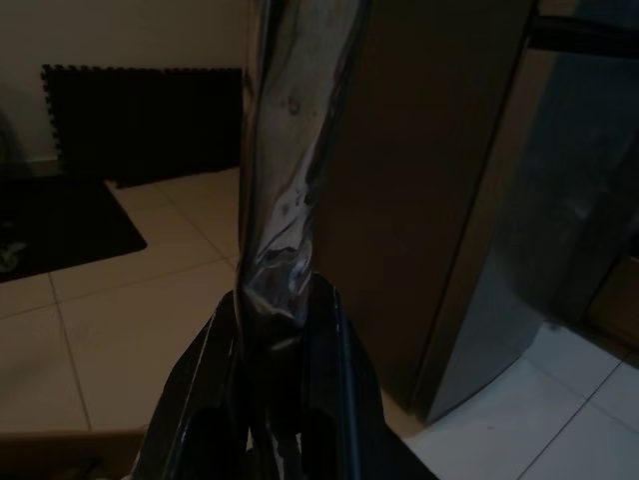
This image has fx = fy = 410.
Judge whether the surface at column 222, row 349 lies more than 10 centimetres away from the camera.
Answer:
No.
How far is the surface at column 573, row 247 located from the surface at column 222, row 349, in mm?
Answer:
1031
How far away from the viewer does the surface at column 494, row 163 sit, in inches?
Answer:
23.9
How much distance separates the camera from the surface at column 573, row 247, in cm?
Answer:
91.5
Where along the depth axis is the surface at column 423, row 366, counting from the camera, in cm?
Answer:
79.6
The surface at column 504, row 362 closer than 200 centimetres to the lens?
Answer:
Yes.
